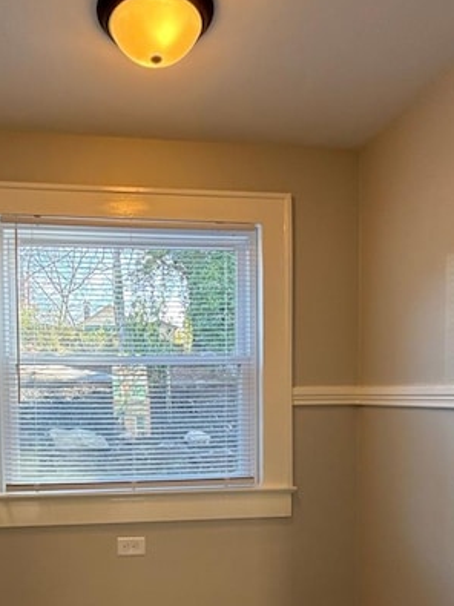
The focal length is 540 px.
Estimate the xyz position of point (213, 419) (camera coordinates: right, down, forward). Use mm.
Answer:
(-61, 518, 2301)

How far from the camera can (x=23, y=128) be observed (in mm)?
2237

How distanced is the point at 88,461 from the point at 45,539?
0.36 m

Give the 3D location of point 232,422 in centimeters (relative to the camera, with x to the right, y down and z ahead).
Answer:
(2, 54, 232)

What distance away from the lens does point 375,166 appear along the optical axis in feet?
8.09

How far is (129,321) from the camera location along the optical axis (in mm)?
2260

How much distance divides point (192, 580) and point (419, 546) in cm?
90

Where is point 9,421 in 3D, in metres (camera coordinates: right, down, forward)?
(-0.89, 0.49, 2.07)

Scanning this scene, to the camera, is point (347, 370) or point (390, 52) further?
point (347, 370)

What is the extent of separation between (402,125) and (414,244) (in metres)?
0.47

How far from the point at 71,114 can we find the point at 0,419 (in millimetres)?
1199

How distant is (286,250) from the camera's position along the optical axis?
242cm

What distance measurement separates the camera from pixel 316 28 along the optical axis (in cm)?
178

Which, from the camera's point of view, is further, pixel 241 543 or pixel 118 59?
pixel 241 543

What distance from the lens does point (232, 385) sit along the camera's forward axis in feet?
7.70

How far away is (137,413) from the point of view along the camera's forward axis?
2213 millimetres

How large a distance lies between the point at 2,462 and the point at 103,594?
695mm

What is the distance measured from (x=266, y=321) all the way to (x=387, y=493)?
0.86 meters

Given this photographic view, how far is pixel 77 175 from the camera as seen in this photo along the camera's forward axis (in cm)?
227

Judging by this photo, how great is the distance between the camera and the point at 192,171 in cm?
239

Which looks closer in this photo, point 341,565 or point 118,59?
point 118,59
